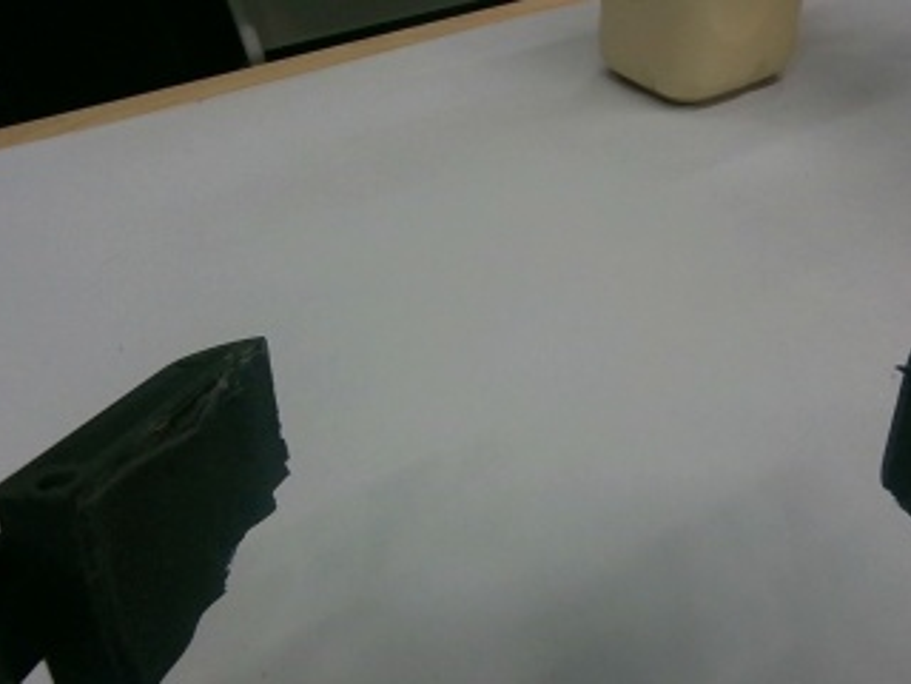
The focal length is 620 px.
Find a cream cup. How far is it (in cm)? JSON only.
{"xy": [696, 47], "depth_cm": 28.5}
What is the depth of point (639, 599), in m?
0.137
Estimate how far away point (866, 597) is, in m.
0.134
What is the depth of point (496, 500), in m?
0.157
